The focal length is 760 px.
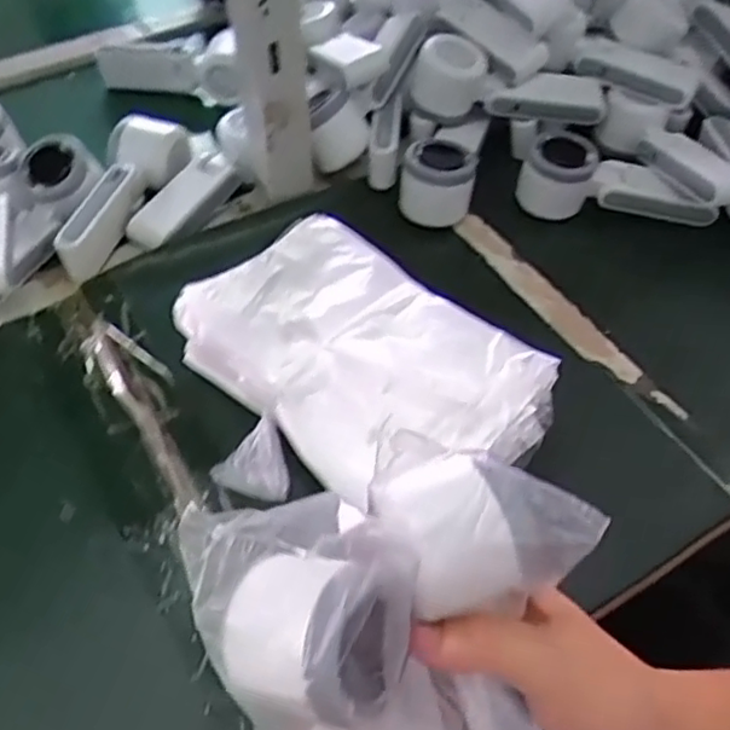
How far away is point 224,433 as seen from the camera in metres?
0.519

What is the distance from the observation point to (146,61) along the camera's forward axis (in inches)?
29.48

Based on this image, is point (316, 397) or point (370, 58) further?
point (370, 58)

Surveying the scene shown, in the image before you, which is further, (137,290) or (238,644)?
(137,290)

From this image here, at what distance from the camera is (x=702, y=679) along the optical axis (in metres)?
0.335

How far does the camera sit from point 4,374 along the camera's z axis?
554 mm

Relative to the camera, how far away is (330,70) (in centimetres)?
67.1

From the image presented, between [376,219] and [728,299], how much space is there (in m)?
0.287

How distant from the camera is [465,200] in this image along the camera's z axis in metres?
0.629

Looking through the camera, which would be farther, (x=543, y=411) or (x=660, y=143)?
(x=660, y=143)

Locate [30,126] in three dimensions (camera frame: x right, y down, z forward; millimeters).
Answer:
(-369, -263, 844)

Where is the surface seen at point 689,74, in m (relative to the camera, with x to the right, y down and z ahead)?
(0.274, -0.246, 0.646)

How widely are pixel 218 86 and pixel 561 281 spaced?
1.292 feet

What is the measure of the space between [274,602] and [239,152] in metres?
0.471

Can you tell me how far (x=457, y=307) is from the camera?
52.6 cm

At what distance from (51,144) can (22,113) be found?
0.265 metres

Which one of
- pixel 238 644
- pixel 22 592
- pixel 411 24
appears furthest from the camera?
pixel 411 24

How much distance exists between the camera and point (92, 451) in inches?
20.25

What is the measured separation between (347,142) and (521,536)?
45.4cm

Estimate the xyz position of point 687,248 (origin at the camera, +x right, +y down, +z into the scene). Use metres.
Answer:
(0.270, -0.098, 0.642)

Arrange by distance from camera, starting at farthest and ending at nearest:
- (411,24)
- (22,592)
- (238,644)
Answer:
(411,24)
(22,592)
(238,644)

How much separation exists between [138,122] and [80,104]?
19.8 cm

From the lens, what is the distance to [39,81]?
31.85 inches
